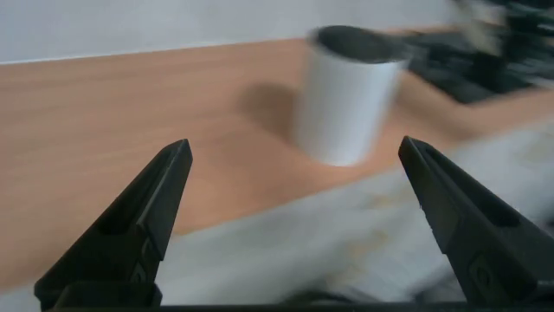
### If I'm looking through this camera, how far away is the holder at column 346, row 95? No need to be exact.
414 mm

### What's the depth of the counter at column 130, row 113 in this frame? No need to be exact.
561 mm

### Where along the depth axis is pixel column 260, row 15, counting from the camera? No need to be exact.
855 mm

